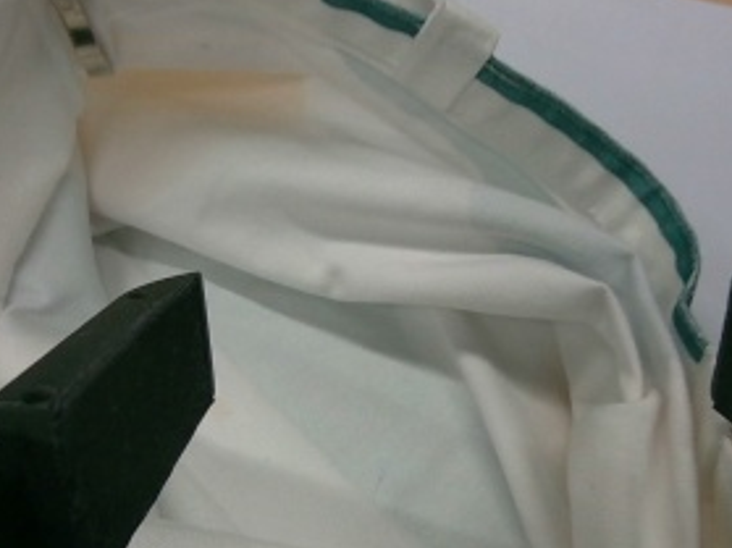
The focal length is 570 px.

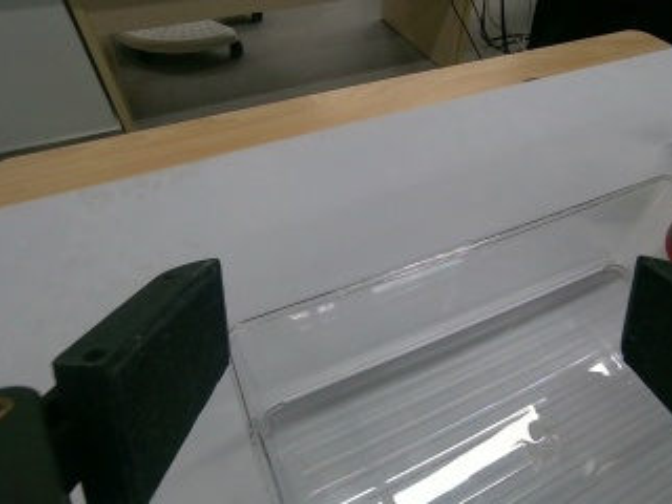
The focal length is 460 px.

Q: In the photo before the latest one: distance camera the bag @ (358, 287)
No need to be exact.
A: 8 in
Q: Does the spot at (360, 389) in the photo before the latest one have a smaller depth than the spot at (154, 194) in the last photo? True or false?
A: True
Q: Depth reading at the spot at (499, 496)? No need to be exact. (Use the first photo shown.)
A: 7 in
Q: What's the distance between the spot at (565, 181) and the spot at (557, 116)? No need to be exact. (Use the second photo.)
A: 4 in
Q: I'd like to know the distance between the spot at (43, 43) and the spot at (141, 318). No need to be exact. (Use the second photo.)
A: 54 in
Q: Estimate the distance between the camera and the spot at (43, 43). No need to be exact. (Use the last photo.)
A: 45 in
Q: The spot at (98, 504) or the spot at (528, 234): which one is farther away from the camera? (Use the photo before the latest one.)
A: The spot at (528, 234)
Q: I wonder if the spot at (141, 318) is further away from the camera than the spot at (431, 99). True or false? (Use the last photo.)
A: False
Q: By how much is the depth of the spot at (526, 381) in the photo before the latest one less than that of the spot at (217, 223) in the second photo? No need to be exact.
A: 5 in
